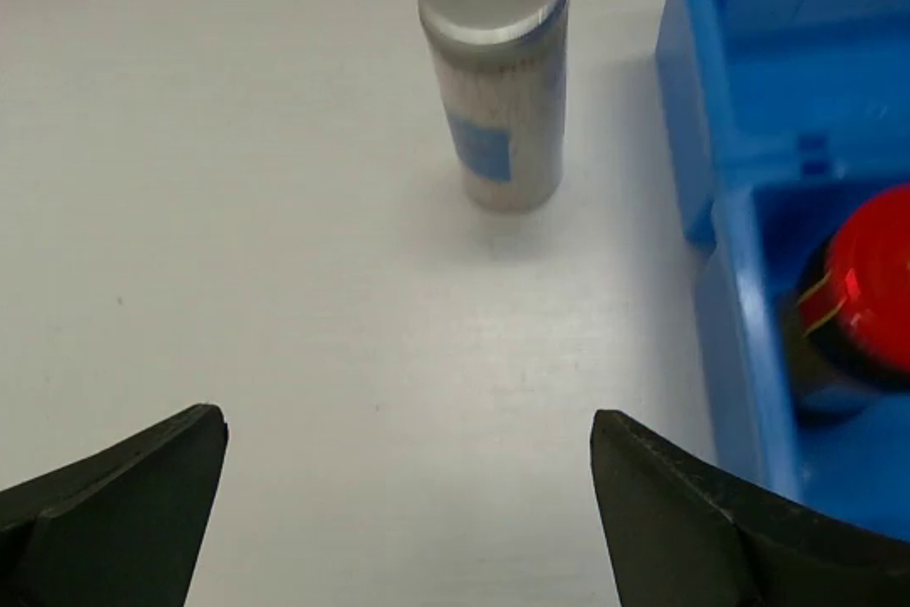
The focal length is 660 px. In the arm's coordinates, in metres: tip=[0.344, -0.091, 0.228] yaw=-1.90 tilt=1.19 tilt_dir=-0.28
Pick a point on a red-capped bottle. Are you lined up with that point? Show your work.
Red-capped bottle: pixel (883, 316)
Spot straight below the gripper: (470, 497)
Error right in the picture ≈ 0.142 m
Error up in the picture ≈ 0.043 m
Picture right, in the arm's axes = (cos(yaw), sin(yaw)) = (cos(-1.90), sin(-1.90)) = (-0.323, -0.946)
Picture up, in the arm's axes = (-sin(yaw), cos(yaw)) = (0.946, -0.323)
Move = error right × picture right + error up × picture up = 0.142 × (-0.323, -0.946) + 0.043 × (0.946, -0.323) = (-0.005, -0.148) m
Goal = tip + move = (0.344, -0.091) + (-0.005, -0.148) = (0.339, -0.239) m
Length of the move = √((-0.005)² + (-0.148)²) = 0.148 m
Lined up (within 0.02 m)? 0.148 ≥ 0.02, so no
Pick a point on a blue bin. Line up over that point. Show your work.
Blue bin: pixel (819, 56)
Spot straight below the gripper: (470, 497)
Error right in the picture ≈ 0.207 m
Error up in the picture ≈ 0.243 m
Picture right, in the arm's axes = (cos(yaw), sin(yaw)) = (cos(-1.90), sin(-1.90)) = (-0.323, -0.946)
Picture up, in the arm's axes = (-sin(yaw), cos(yaw)) = (0.946, -0.323)
Move = error right × picture right + error up × picture up = 0.207 × (-0.323, -0.946) + 0.243 × (0.946, -0.323) = (0.163, -0.274) m
Goal = tip + move = (0.344, -0.091) + (0.163, -0.274) = (0.507, -0.365) m
Length of the move = √(0.163² + (-0.274)²) = 0.319 m
Lined up before moving (within 0.02 m)? 0.319 ≥ 0.02, so no
